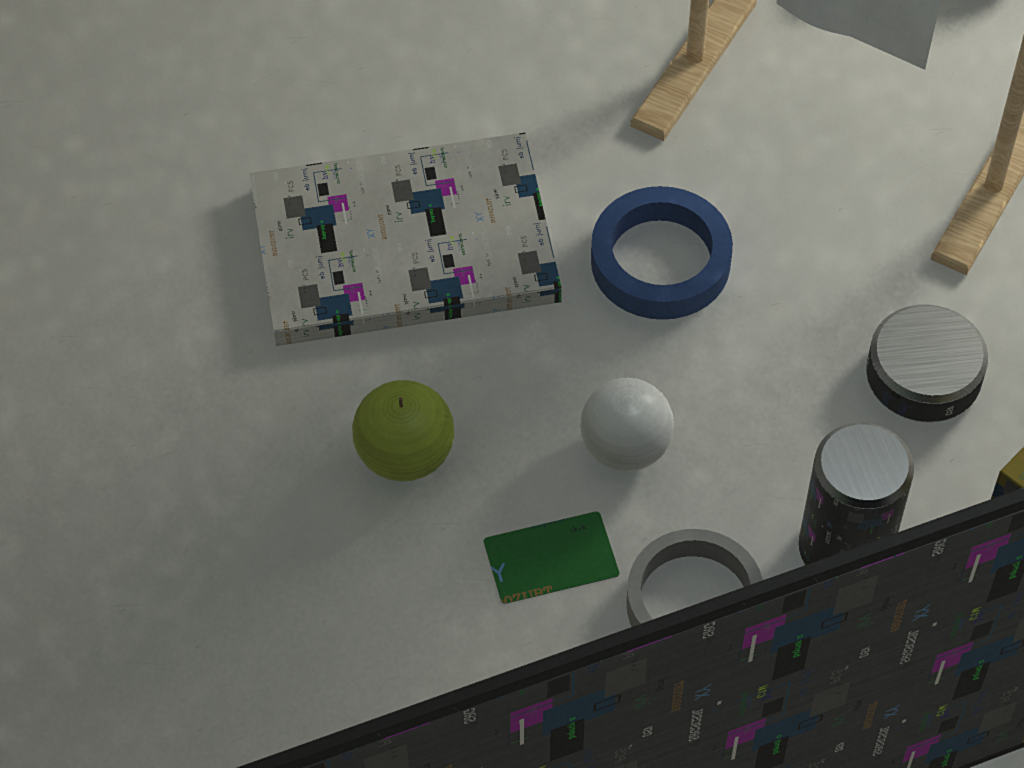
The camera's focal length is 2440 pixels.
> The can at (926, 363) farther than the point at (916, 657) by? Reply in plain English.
Along the optical axis, the can at (926, 363) lies beyond the point at (916, 657) by 0.41m.
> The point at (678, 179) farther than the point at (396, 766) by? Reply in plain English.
Along the optical axis, the point at (678, 179) lies beyond the point at (396, 766) by 0.68m.
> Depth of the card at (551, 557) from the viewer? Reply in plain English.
The range from the camera to the card at (551, 557) is 1.72m.
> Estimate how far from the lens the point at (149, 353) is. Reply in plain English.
In this image, the depth of the point at (149, 353) is roughly 1.81m.
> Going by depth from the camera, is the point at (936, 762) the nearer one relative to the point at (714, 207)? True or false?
true
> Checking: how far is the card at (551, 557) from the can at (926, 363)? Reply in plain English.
Going straight from the card at (551, 557) to the can at (926, 363) covers 0.31m.
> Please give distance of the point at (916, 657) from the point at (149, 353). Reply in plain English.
Measured point to point, the point at (916, 657) and the point at (149, 353) are 0.70m apart.
